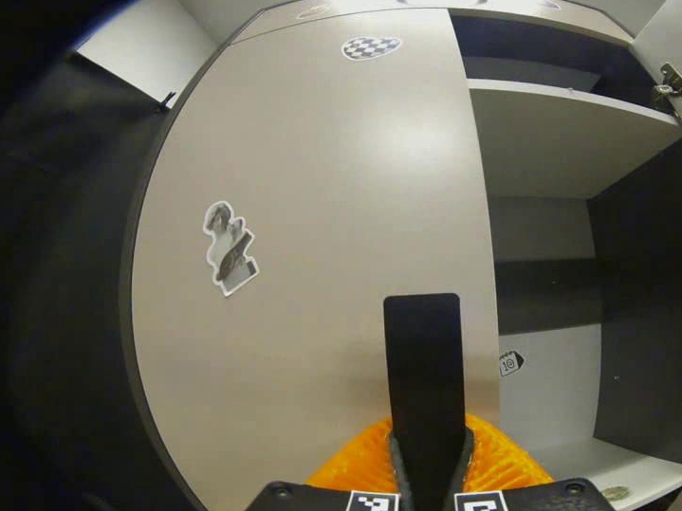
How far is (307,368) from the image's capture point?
0.15 meters

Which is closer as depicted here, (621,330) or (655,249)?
(655,249)

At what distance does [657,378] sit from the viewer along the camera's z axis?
0.18 meters

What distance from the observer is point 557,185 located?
333mm

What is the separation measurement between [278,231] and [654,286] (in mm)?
404

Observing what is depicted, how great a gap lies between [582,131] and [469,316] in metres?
0.24

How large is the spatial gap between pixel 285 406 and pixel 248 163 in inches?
6.48

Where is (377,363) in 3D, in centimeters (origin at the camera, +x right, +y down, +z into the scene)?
(1.6, 5.9, 13.8)

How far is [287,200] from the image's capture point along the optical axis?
0.17m

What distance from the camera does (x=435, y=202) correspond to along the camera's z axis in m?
0.15

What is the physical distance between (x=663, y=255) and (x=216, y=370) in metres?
0.44

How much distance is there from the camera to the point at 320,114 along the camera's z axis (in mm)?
181

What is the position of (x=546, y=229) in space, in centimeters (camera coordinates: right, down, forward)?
(32.1, -5.4, 40.0)

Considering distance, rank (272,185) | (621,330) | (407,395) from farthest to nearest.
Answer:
(621,330) → (272,185) → (407,395)

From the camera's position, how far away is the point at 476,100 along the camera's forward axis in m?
0.19

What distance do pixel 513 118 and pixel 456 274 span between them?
0.18 metres

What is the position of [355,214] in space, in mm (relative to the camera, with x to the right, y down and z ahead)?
(7, -24, 157)

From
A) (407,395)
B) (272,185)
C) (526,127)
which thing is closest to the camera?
(407,395)

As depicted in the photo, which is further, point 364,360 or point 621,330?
point 621,330

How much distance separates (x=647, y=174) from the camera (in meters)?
0.21

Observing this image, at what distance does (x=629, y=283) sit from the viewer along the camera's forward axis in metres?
0.27

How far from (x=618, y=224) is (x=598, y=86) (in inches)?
9.64

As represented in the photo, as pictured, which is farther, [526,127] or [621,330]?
[621,330]
